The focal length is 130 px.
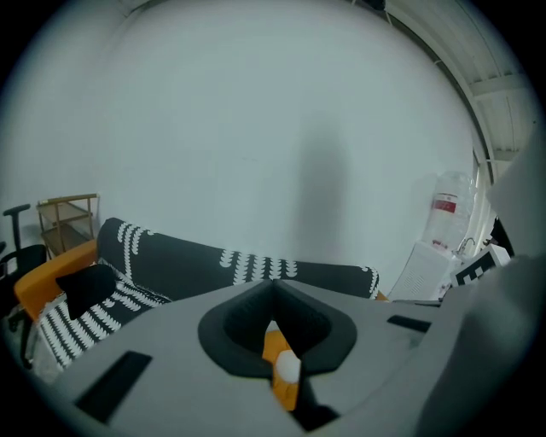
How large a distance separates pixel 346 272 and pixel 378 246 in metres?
0.24

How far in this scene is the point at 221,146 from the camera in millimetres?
444

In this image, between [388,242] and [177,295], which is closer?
[177,295]

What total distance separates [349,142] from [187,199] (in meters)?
0.71

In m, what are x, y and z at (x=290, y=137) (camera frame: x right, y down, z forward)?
(0.071, -0.291, 0.447)

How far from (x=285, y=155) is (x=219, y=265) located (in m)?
0.49

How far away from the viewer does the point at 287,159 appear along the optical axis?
465 mm

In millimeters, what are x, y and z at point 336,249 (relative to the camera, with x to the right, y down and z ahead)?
(298, 160, 549)

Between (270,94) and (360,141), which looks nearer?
(270,94)

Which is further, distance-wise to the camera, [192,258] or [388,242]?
[388,242]

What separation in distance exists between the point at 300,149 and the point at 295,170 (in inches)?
3.24

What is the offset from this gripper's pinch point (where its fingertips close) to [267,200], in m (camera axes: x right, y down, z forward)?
(-0.024, -0.110, 0.384)

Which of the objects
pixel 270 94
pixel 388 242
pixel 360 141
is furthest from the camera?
pixel 388 242

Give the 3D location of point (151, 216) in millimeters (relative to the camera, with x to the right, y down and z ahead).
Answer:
(-567, 8, 484)

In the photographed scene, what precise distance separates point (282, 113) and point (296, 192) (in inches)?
12.34

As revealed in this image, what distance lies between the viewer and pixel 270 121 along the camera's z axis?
1.413 ft

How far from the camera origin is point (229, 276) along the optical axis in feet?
1.53

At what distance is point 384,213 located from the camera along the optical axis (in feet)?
1.73

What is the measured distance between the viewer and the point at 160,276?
43.8cm

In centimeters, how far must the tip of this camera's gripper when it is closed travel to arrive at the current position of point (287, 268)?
42.9

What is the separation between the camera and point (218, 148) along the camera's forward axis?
0.45 m

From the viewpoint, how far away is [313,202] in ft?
1.65

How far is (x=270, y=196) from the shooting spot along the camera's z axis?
0.49 meters

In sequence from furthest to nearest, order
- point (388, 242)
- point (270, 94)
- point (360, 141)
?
point (388, 242)
point (360, 141)
point (270, 94)

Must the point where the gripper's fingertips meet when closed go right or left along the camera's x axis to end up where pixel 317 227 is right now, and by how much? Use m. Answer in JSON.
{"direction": "right", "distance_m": 0.185}

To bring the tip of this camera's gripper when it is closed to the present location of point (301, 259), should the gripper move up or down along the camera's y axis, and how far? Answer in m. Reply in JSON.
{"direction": "down", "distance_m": 0.145}

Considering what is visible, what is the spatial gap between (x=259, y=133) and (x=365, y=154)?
457 mm
